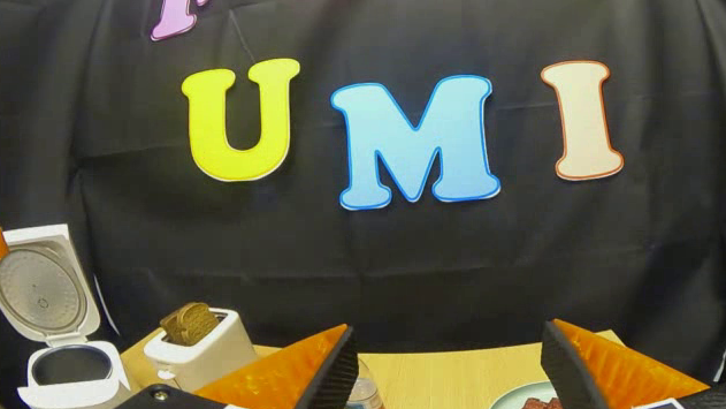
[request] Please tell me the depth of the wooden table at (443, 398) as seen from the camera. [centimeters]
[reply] Roughly 55.5 centimeters from the viewpoint.
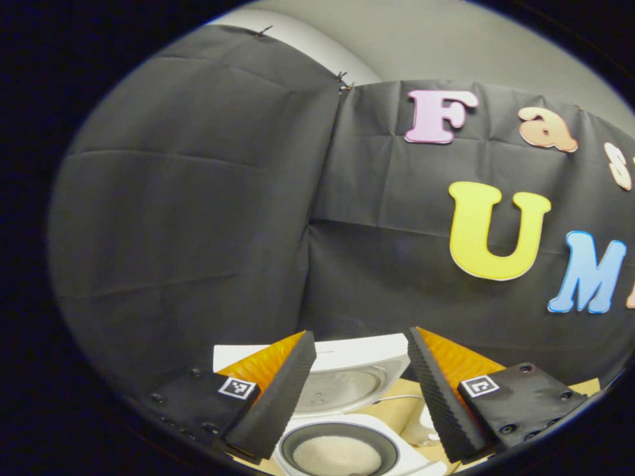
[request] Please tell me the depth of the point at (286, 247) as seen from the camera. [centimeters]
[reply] Roughly 77.9 centimeters from the viewpoint.
